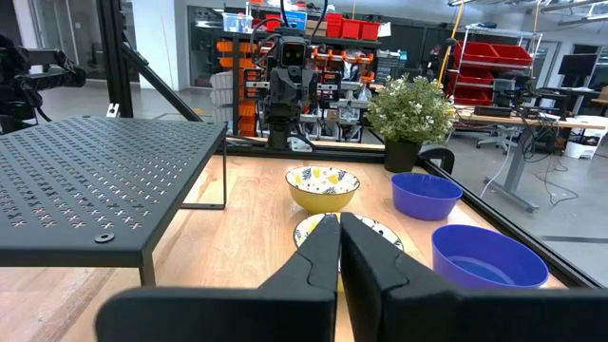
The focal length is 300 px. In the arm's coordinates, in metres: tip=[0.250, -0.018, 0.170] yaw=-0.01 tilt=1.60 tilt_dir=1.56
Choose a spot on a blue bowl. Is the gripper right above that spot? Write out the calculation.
Blue bowl: at (480, 257)
Spot straight below the gripper: (322, 336)
Gap right in the picture: about 0.234 m
Gap up in the picture: about 0.247 m
Picture right, in the arm's axes = (cos(yaw), sin(yaw)) = (cos(-0.01), sin(-0.01)) = (1.000, -0.010)
Picture up, in the arm's axes = (-sin(yaw), cos(yaw)) = (0.010, 1.000)
Move = gap right * picture right + gap up * picture up = 0.234 * (1.000, -0.010) + 0.247 * (0.010, 1.000) = (0.236, 0.245) m
Target = tip + move = (0.250, -0.018) + (0.236, 0.245) = (0.486, 0.227) m
Distance to move = sqrt(0.236^2 + 0.245^2) = 0.340 m
Lined up (within 0.02 m)? 0.340 >= 0.02, so no
